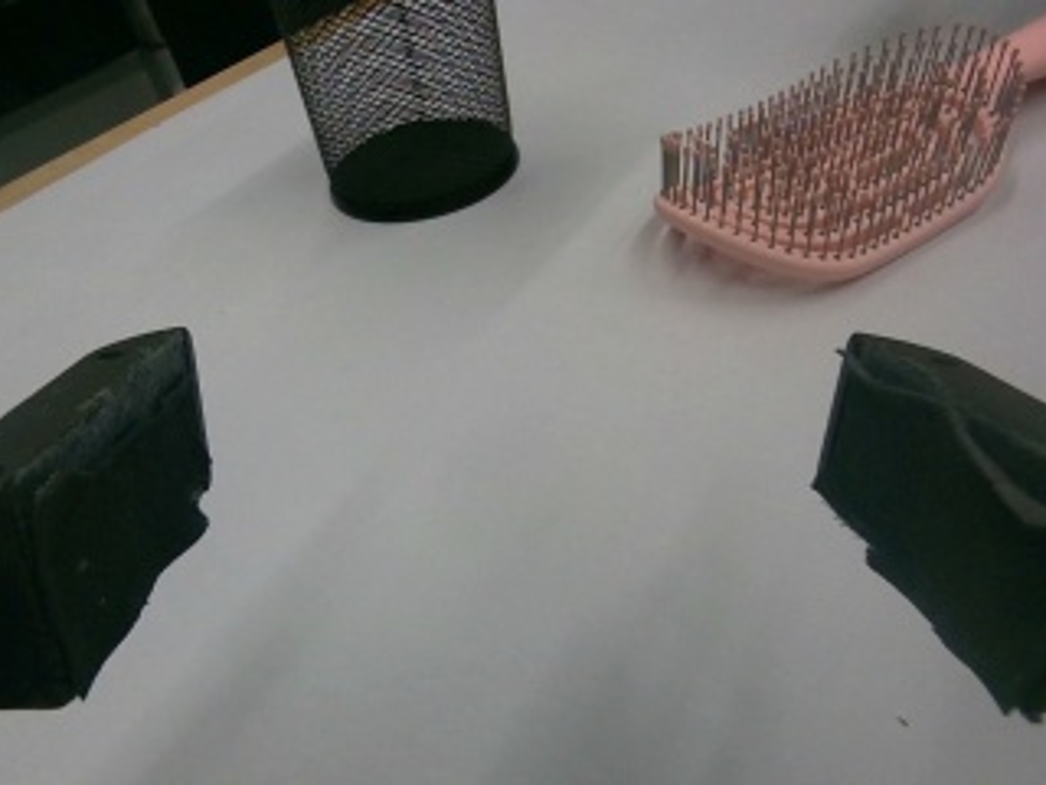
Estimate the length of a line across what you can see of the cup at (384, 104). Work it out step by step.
Physical size ≈ 7.7 cm
Edges: (309, 116), (506, 86)
Size in pixels = sqrt((506 - 309)^2 + (116 - 86)^2) = 199 px
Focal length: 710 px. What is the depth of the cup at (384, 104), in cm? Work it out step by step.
Depth = focal length * physical size / size in pixels = 710 * 7.7 / 199 = 27.5 cm
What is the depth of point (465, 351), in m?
0.216
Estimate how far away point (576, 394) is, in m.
0.194
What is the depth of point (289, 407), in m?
0.212
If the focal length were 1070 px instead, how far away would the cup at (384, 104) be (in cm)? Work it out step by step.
Depth = focal length * physical size / size in pixels = 1070 * 7.7 / 199 = 41.4 cm
